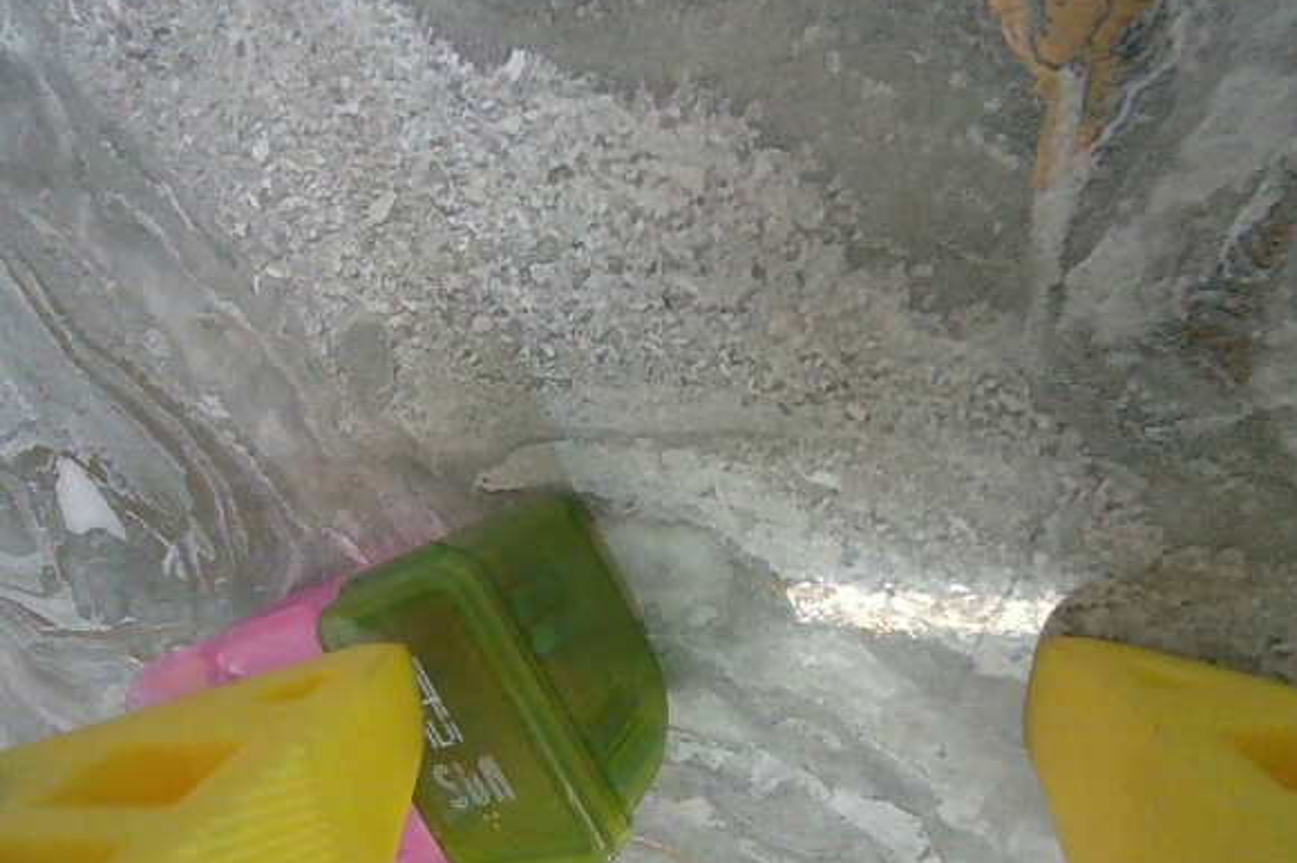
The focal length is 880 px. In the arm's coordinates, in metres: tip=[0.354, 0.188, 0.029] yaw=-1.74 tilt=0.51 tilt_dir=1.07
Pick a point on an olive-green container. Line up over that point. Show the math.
Olive-green container: pixel (515, 615)
Going straight down, the gripper lands at: (782, 611)
Error right in the image ≈ -0.023 m
Error up in the image ≈ 0.005 m
Image right, in the arm's axes = (cos(yaw), sin(yaw)) = (cos(-1.74), sin(-1.74)) = (-0.168, -0.986)
Image up, in the arm's axes = (-sin(yaw), cos(yaw)) = (0.986, -0.168)
Move = error right · image right + error up · image up = -0.023 · (-0.168, -0.986) + 0.005 · (0.986, -0.168) = (0.009, 0.022) m
Target = tip + move = (0.354, 0.188) + (0.009, 0.022) = (0.363, 0.210) m
Distance to move = √(0.009² + 0.022²) = 0.024 m
Lined up already (within 0.02 m)? 0.024 ≥ 0.02, so no
